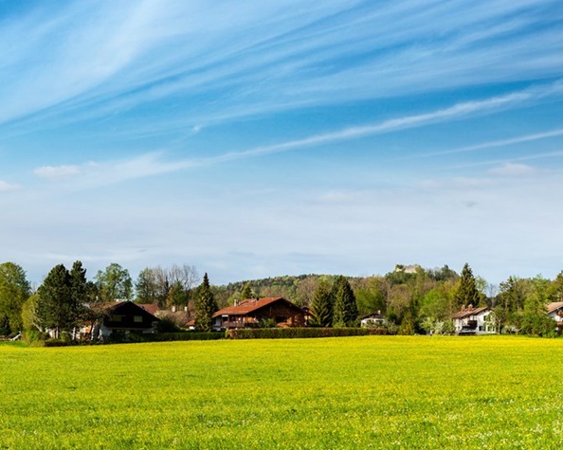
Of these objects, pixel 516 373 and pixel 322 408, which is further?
pixel 516 373

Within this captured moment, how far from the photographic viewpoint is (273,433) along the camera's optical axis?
24224mm

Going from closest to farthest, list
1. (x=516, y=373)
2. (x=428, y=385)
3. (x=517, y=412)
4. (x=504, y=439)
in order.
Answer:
(x=504, y=439), (x=517, y=412), (x=428, y=385), (x=516, y=373)

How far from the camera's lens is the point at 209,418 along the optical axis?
29186 millimetres

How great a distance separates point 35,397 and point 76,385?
8151 mm

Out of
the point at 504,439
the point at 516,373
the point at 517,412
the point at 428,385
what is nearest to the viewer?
the point at 504,439

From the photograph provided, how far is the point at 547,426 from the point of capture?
23157 millimetres

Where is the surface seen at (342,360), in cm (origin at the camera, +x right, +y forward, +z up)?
(571, 7253, -1320)

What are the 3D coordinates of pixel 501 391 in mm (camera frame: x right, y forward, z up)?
(10760, 37647, -8173)

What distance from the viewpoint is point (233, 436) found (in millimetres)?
23888

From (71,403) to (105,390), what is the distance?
6.68 m

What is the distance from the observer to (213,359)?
7644 centimetres

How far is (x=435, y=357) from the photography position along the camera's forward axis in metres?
77.7

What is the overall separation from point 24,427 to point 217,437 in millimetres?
8799

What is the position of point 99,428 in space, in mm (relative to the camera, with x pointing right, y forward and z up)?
(-6887, 26787, -7576)

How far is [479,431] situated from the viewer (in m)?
23.2

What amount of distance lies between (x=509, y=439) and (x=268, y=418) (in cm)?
1077

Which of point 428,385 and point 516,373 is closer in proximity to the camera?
point 428,385

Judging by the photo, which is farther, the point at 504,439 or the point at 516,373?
the point at 516,373

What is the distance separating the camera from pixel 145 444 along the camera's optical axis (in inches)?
891

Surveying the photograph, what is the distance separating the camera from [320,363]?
6825cm

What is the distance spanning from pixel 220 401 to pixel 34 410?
8.90 m

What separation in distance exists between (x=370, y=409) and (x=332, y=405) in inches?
87.6
